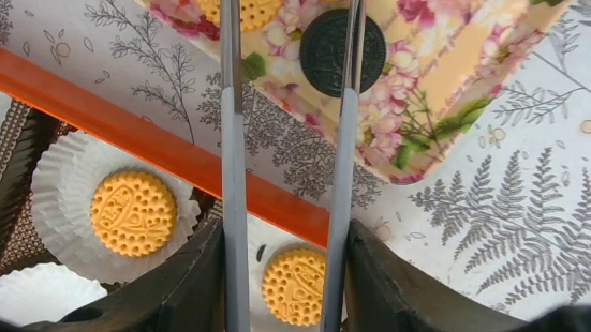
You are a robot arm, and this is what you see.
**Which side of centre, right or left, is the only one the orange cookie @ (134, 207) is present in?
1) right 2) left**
2

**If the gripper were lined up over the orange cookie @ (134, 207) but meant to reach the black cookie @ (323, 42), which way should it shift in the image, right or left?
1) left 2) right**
2

